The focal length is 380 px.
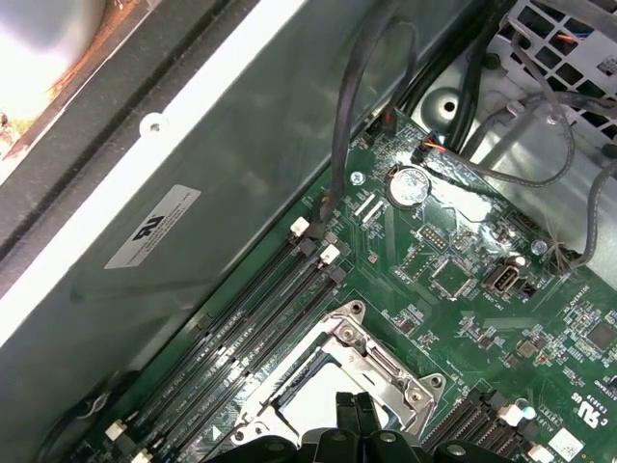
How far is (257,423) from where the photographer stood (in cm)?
19.8

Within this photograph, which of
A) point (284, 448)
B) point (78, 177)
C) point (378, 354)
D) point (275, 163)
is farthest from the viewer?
point (378, 354)

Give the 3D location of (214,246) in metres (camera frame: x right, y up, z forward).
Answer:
(-0.041, -0.004, 0.164)

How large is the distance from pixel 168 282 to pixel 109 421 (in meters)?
0.121

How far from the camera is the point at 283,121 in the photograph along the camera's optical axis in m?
0.123

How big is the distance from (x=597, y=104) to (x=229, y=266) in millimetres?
201

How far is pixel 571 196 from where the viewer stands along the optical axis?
0.688ft

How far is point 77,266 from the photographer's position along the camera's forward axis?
0.066 meters

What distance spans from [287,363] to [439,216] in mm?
113

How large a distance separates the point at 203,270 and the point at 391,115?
0.381 feet

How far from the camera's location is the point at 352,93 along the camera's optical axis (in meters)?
0.117

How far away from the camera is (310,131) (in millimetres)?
153

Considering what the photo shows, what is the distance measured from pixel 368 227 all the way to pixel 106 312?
132 mm

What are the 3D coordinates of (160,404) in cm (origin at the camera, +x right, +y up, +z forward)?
(-8.2, -9.3, 20.9)

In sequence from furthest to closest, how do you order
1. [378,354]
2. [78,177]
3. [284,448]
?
[378,354]
[284,448]
[78,177]

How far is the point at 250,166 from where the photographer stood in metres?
0.130

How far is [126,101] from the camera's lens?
0.062m

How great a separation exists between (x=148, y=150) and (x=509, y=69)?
0.224 metres

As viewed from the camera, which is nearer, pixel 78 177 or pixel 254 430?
pixel 78 177

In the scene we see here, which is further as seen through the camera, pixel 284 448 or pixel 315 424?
pixel 315 424

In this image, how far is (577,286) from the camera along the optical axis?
194 millimetres

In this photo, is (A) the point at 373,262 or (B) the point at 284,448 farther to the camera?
(A) the point at 373,262

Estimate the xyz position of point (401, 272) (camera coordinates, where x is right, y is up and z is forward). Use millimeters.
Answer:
(49, -19, 203)
